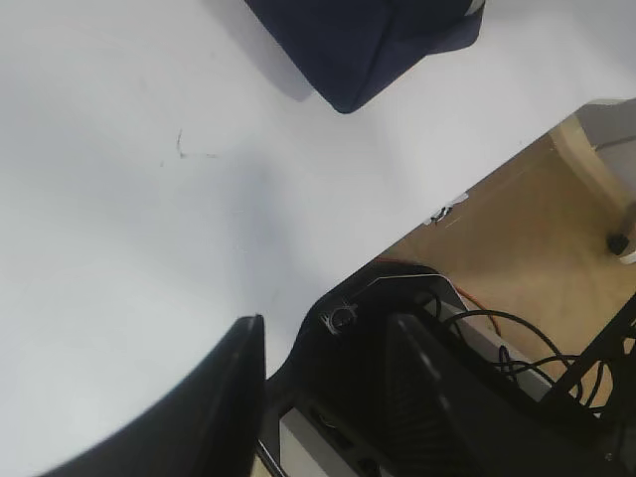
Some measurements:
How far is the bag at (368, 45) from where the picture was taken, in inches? 11.5
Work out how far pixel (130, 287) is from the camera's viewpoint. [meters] 0.345
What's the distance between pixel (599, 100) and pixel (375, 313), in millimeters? 657
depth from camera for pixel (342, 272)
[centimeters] 38.2
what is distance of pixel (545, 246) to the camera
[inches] 51.6
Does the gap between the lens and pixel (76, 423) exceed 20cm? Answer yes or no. Yes
